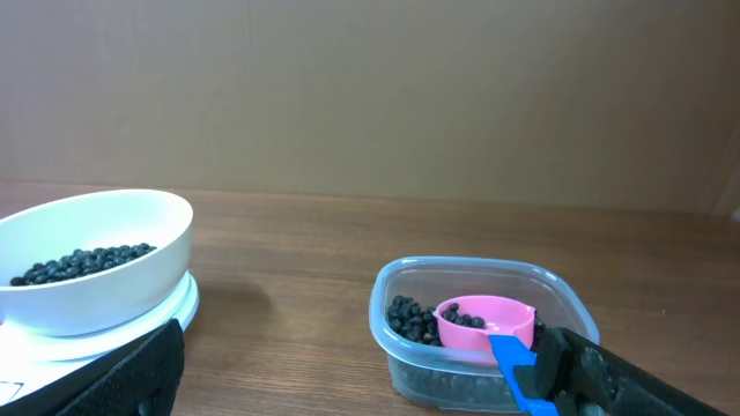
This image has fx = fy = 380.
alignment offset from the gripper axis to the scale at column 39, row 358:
left: 9.7 inches, down: 5.8 inches
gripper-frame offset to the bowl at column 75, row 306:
left: 8.1 inches, down: 4.0 inches, forward: 5.3 inches
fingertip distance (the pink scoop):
10.0 inches
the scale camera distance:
11.0 inches
